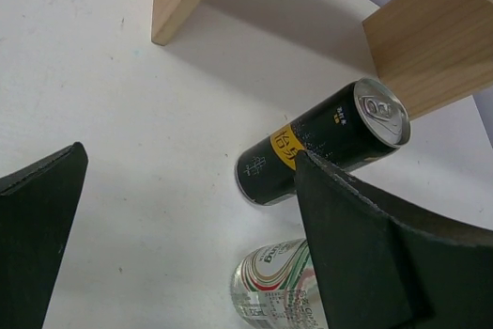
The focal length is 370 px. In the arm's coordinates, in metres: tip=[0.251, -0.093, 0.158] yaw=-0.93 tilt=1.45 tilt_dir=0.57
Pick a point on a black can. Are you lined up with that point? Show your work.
Black can: at (360, 124)
Spot straight below the gripper: (83, 229)
Error right in the image ≈ 0.128 m
Error up in the image ≈ 0.056 m
Image right, in the arm's axes = (cos(yaw), sin(yaw)) = (cos(-0.93), sin(-0.93)) = (0.598, -0.802)
Image up, in the arm's axes = (-sin(yaw), cos(yaw)) = (0.802, 0.598)
Move = error right · image right + error up · image up = 0.128 · (0.598, -0.802) + 0.056 · (0.802, 0.598) = (0.121, -0.069) m
Goal = tip + move = (0.251, -0.093) + (0.121, -0.069) = (0.372, -0.162) m
Length of the move = √(0.121² + (-0.069)²) = 0.139 m
Lined up (within 0.02 m)? 0.139 ≥ 0.02, so no
